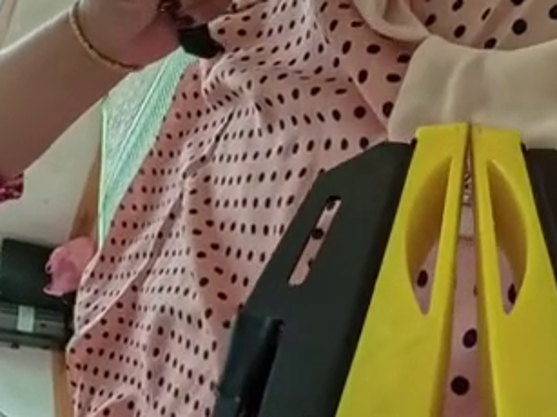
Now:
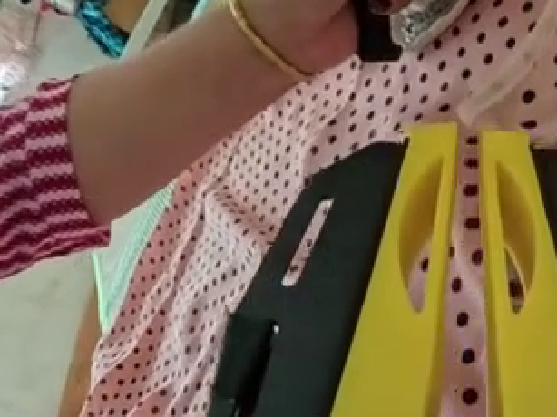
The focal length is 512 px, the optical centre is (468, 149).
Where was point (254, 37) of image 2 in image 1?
moved
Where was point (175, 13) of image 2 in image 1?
out of view
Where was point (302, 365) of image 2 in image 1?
on the gripper
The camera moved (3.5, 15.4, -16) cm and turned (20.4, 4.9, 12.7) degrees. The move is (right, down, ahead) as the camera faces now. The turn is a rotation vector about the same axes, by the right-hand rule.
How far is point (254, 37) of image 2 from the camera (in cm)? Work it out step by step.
Same point in image 1: it moved, so can't triangulate
Depth by eye ~ 24.8 cm
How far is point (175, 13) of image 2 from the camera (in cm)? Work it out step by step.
Same point in image 1: out of view, so can't triangulate
Depth by eye ~ 208.9 cm
